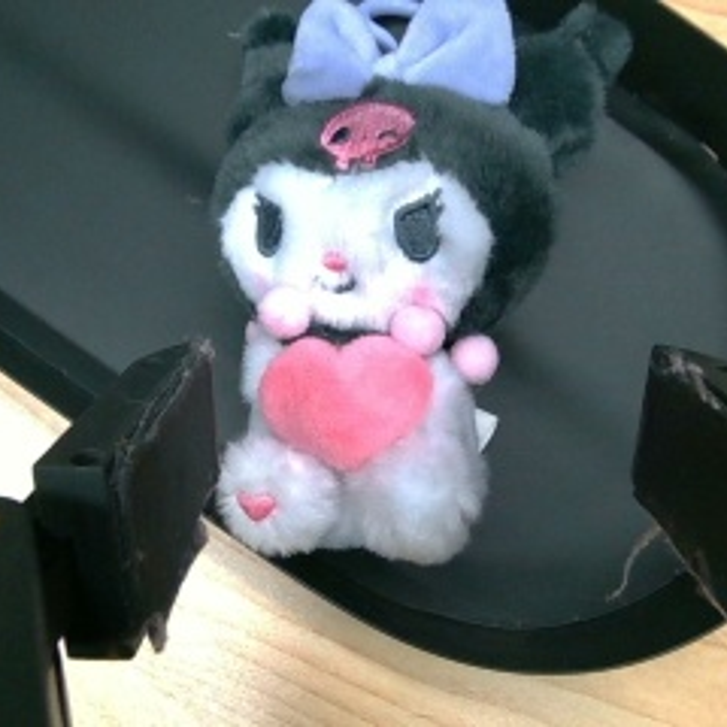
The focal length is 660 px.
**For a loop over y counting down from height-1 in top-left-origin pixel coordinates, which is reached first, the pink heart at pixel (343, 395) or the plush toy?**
The pink heart

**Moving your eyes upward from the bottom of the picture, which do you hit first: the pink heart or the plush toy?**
The pink heart

